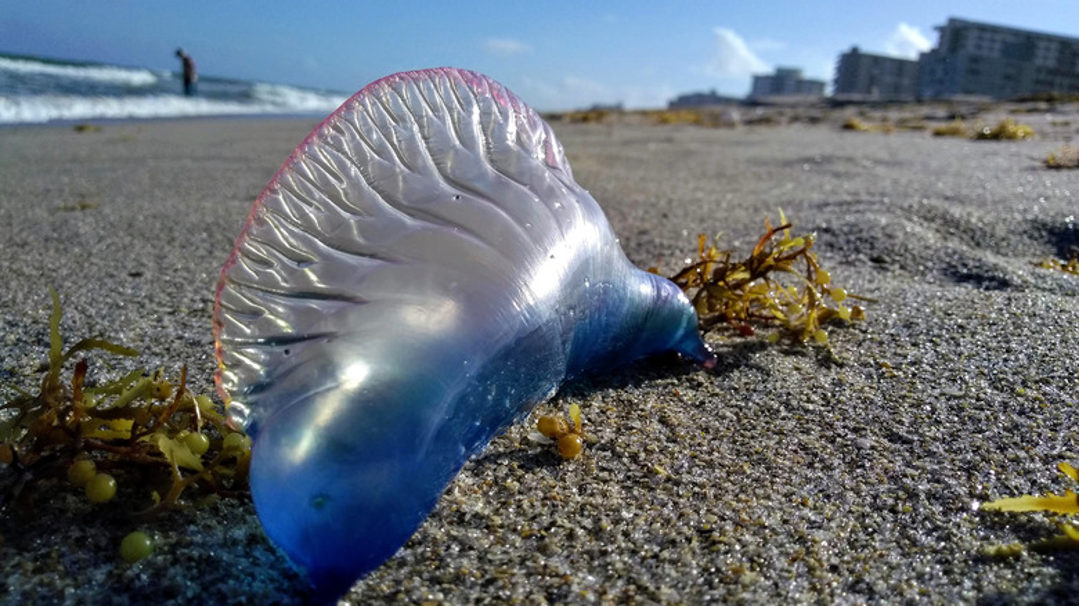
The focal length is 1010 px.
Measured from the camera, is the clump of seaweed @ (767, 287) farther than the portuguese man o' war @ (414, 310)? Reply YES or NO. YES
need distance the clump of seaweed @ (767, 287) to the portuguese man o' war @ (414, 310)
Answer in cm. about 11.9 cm
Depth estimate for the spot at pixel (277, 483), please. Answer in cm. about 27.2 cm
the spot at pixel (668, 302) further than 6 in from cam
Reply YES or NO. YES
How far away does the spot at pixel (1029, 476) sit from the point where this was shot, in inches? about 11.5 in
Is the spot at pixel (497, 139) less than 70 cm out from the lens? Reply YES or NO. YES
